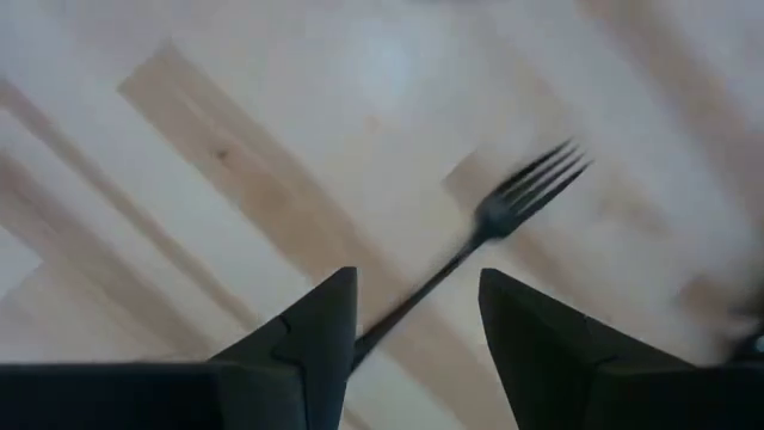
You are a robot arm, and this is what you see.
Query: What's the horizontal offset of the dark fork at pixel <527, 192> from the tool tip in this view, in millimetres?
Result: 73 millimetres right
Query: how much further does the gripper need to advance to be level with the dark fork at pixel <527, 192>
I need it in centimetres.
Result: 12.0 centimetres
